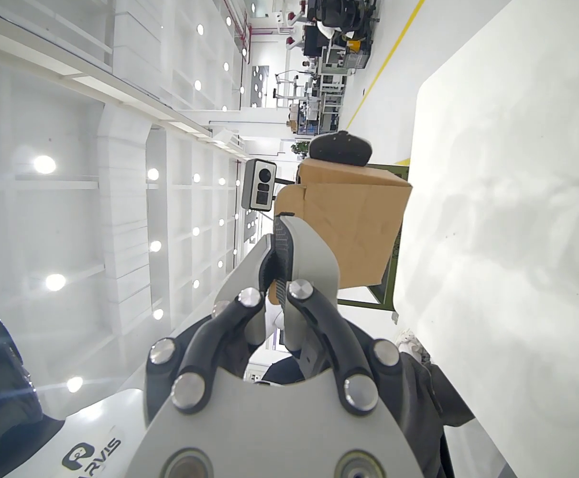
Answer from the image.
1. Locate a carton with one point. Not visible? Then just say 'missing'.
<359, 218>
